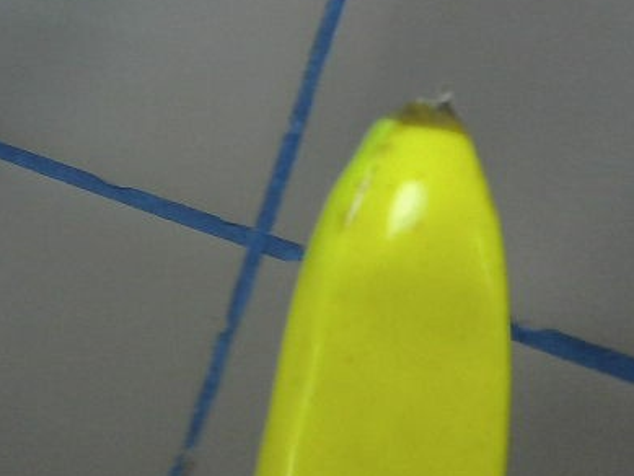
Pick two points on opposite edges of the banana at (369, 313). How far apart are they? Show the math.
Physical size ≈ 3.9 cm
Opposite edges: (290, 309), (507, 321)
Size in pixels = √((507 - 290)² + (321 - 309)²) = 217 px
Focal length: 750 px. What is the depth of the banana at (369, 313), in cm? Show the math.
Distance from the camera = focal length × physical size / size in pixels = 750 × 3.9 / 217 = 13.5 cm
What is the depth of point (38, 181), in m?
0.446
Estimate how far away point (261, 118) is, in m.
0.400
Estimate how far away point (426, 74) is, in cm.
37.1
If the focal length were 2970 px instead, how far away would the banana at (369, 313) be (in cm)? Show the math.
Distance from the camera = focal length × physical size / size in pixels = 2970 × 3.9 / 217 = 53.4 cm
